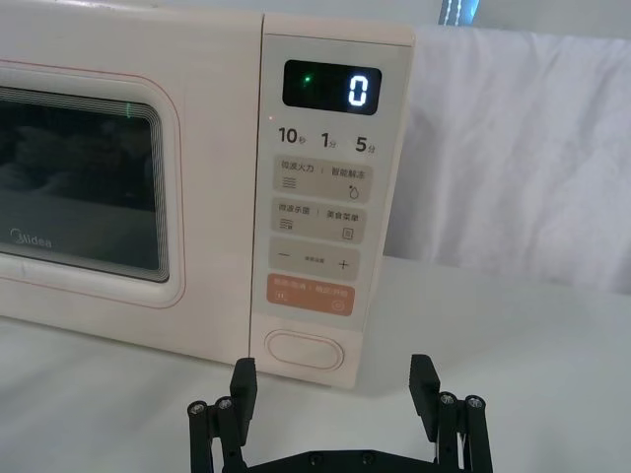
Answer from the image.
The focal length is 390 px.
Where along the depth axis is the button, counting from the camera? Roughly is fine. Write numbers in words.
twenty-eight centimetres
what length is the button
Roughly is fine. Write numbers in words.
six centimetres
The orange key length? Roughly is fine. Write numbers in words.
six centimetres
